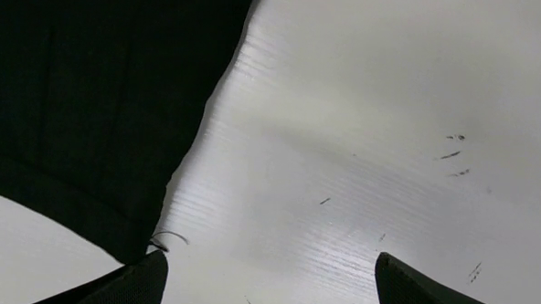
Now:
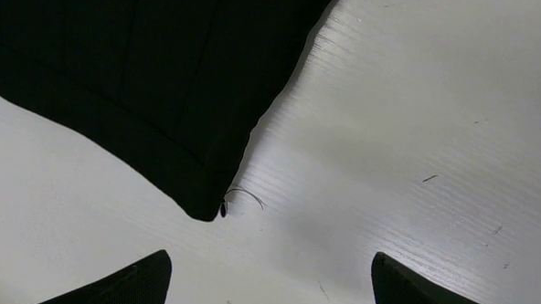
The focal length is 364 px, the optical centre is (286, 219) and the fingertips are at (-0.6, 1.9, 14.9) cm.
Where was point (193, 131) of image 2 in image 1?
[114, 187]
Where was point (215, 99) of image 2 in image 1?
[131, 158]
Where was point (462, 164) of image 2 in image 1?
[348, 188]
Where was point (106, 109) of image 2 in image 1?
[27, 171]
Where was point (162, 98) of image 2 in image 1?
[81, 159]
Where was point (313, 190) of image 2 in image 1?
[232, 219]
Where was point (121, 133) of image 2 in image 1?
[43, 193]
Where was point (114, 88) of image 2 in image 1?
[33, 152]
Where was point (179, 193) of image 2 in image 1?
[106, 242]
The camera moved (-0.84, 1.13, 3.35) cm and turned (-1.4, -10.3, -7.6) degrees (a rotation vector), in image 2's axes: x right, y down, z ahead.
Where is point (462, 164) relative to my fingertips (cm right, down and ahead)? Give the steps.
In image 1: (348, 188)
Lens distortion: small
Without the rotation = (348, 188) rotated by (1.4, 10.3, 7.6) degrees = (423, 191)
Shift in x = 423 - 462 = -39 px
Pixels from centre = 423 - 286 = 137 px
Depth = (focal length * move right - pixels from centre * move ahead) / shift = (364 * (-0.84) - 137 * 3.35) / (-39) = (-305.76 - 458.95) / (-39) = -764.71 / (-39) = 19.6 cm
Right of the camera = (x - centre x) * depth / focal length = (462 - 286) * 19.6 / 364 = 9.5 cm
Down from the camera = (y - centre y) * depth / focal length = (164 - 219) * 19.6 / 364 = -3.0 cm
Offset = (right, down, depth) - fingertips = (9.5, -3.0, 19.6) - (-0.6, 1.9, 14.9) = (10.1, -4.9, 4.7) cm
Would closing now pinch that exact spot? no
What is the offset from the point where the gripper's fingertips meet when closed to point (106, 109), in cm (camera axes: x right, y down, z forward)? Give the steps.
In image 1: (27, 171)
Lens distortion: small
Without the rotation = (27, 171) rotated by (1.4, 10.3, 7.6) degrees = (122, 141)
Shift in y = 141 - 109 = 32 px
Pixels from centre = 141 - 219 = -78 px
Depth = (focal length * move down - pixels from centre * move ahead) / shift = (364 * 1.13 - (-78) * 3.35) / 32 = (411.32 - (-261.3)) / 32 = 672.62 / 32 = 21.0 cm
Right of the camera ~ -10.6 cm
Down from the camera ~ -6.6 cm
Offset = (right, down, depth) - fingertips = (-10.6, -6.6, 21.0) - (-0.6, 1.9, 14.9) = (-10.0, -8.5, 6.1) cm
Would closing now pinch that exact spot? no
